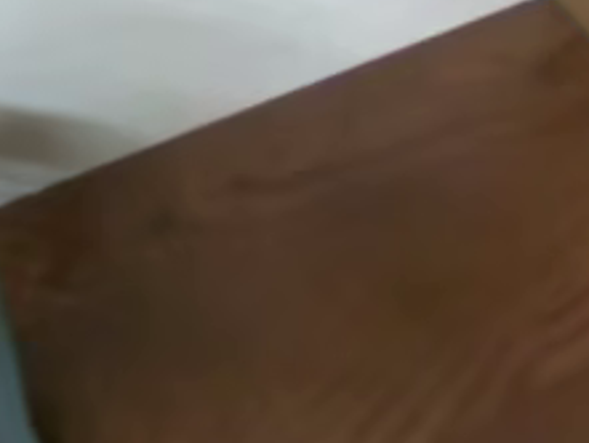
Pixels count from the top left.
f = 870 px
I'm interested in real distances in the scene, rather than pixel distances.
**Compute the norm of the vector from point (547, 433) to point (139, 190).**
Roughly 39.2 cm

**Where along the depth axis is point (139, 190), counting from the camera?**
Roughly 77.1 cm

**Is point (507, 420) more remote from the camera than point (542, 134)?**
No

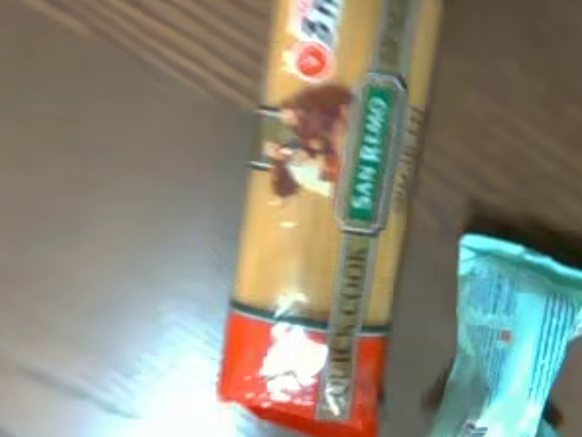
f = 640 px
**Compute the norm of the vector from point (516, 213) to point (470, 424).**
Roughly 11.4 cm

**Where along the depth axis is point (470, 424), counting from the camera?**
Roughly 32.0 cm

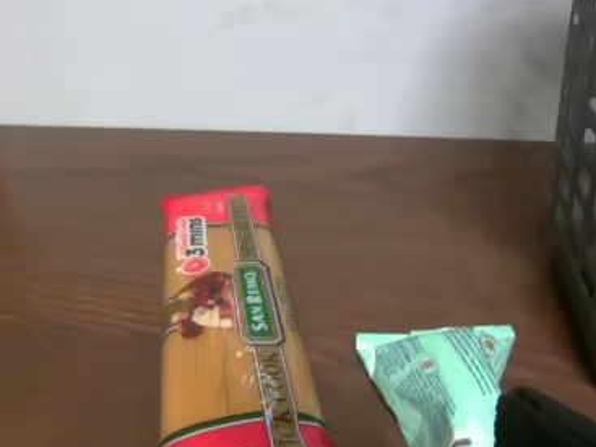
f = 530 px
**Compute the norm of the vector from point (101, 98) to point (138, 177).**
Roughly 17.0 cm

**Where along the depth axis is point (336, 52), counting from the camera?**
Roughly 58.1 cm

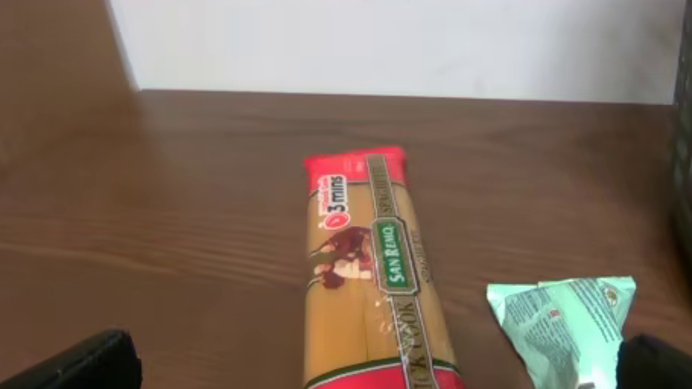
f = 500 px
**Compute the norm of the vector from point (22, 379) to point (49, 339).**
Roughly 32.0 cm

**Where along the depth axis is point (280, 336), counting from the camera?**
Roughly 32.4 cm

